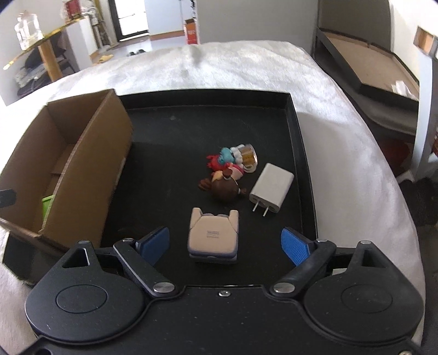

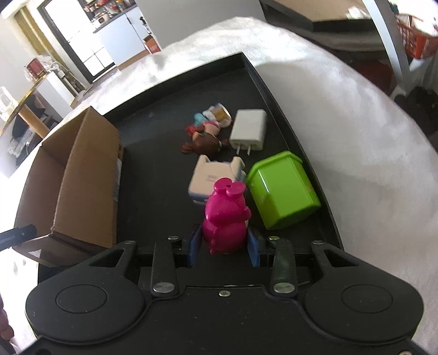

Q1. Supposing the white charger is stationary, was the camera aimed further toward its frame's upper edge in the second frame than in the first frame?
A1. No

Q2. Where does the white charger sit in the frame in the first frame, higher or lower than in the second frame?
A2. Lower

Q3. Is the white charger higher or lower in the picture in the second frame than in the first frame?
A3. Higher

